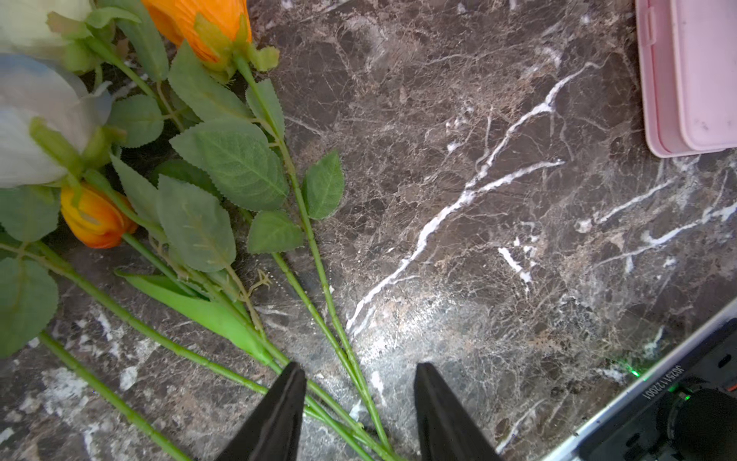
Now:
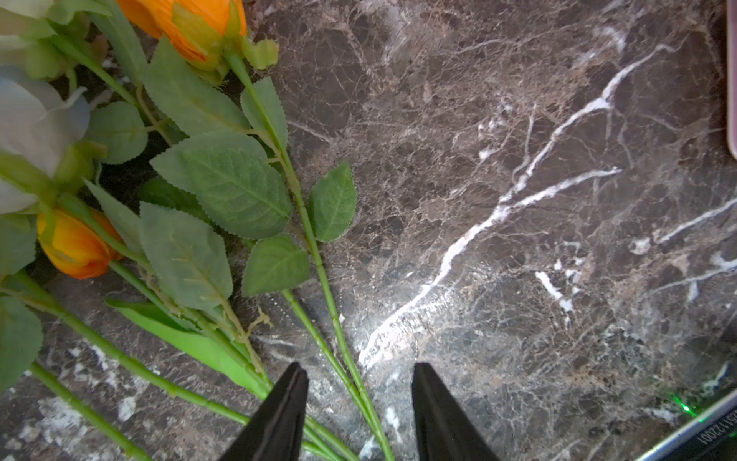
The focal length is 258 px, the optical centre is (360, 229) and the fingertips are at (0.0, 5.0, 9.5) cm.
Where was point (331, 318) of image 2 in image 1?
[322, 289]
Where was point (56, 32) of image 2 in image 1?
[92, 34]
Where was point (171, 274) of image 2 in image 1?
[182, 240]
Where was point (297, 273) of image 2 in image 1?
[293, 239]
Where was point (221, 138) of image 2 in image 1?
[230, 124]
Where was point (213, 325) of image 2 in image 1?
[217, 287]
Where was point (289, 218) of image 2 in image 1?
[285, 197]
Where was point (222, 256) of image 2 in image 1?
[227, 226]
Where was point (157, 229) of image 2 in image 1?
[172, 199]
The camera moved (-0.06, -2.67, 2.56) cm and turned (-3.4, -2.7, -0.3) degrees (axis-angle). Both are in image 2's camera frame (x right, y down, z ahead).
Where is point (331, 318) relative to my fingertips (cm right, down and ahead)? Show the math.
Match in image 1: (322, 289)
Lens distortion: small
With the camera's turn undone = (322, 289) rotated by (3.4, 2.7, 0.3) degrees = (334, 273)
Parallax in y = 273 - 318 = -45 px
Pixels from centre = 273 - 229 = 44 px
Depth = (focal length * move down - pixels from centre * move ahead) / parallax = (258 * (-2.67) - 44 * 2.56) / (-45) = (-688.86 - 112.64) / (-45) = -801.5 / (-45) = 17.8 cm
Right of the camera: about -2.0 cm
Down from the camera: about 5.7 cm
Offset = (right, down, depth) - fingertips = (-2.0, 5.7, 17.8) - (0.0, 5.0, 9.5) = (-2.0, 0.7, 8.3) cm
Would the fingertips close on that exact spot? no
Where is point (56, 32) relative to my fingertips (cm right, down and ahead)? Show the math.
Match in image 1: (92, 34)
Lens distortion: small
With the camera's turn undone = (92, 34) rotated by (3.4, 2.7, 0.3) degrees = (105, 18)
Parallax in x = 105 - 56 = 49 px
Pixels from centre = 105 - 360 = -255 px
Depth = (focal length * move right - pixels from centre * move ahead) / parallax = (258 * (-0.06) - (-255) * 2.56) / 49 = (-15.48 - (-652.8)) / 49 = 637.32 / 49 = 13.0 cm
Right of the camera: about -15.3 cm
Down from the camera: about -9.4 cm
Offset = (right, down, depth) - fingertips = (-15.3, -9.4, 13.0) - (0.0, 5.0, 9.5) = (-15.3, -14.4, 3.5) cm
Would the fingertips close on that exact spot? no
